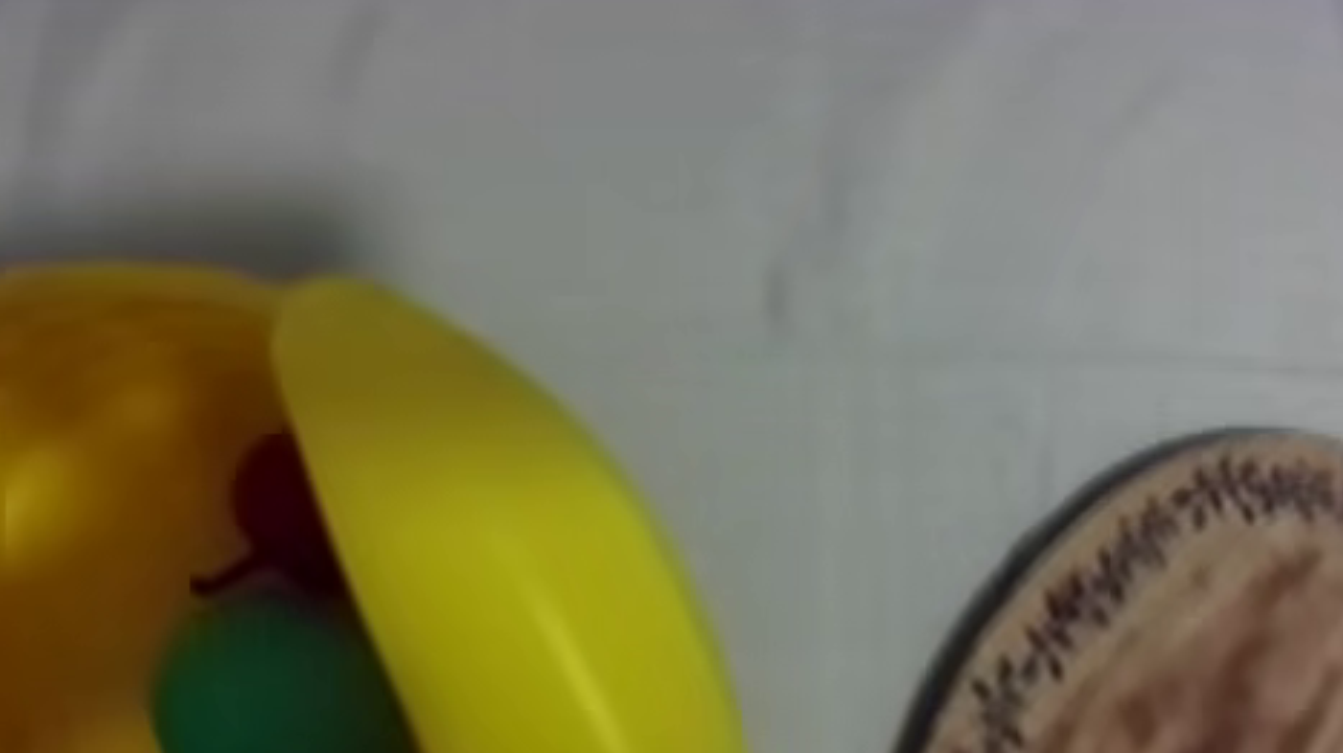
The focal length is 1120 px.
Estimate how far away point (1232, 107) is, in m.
0.360
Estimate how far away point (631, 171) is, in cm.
35.4
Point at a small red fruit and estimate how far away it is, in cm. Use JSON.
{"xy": [277, 504], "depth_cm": 31.2}
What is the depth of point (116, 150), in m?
0.345
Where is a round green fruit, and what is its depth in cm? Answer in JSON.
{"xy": [277, 717], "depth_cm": 28.9}
